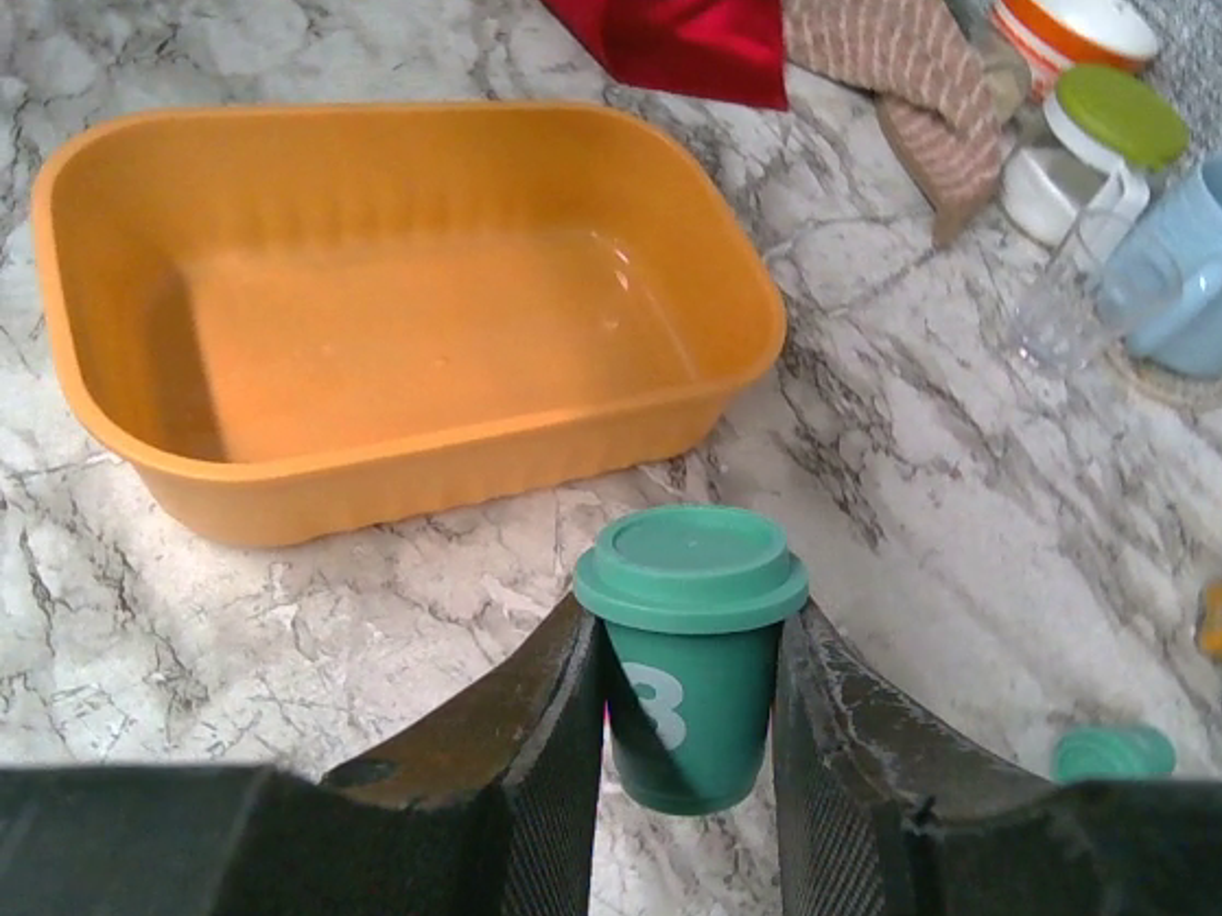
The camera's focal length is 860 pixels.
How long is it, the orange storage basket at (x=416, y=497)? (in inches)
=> 9.5 inches.
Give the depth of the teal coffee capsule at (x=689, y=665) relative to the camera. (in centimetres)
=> 12.2 centimetres.
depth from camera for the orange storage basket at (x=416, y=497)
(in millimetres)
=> 294 millimetres.
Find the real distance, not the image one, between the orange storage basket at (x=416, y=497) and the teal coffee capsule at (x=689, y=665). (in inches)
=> 7.8 inches.
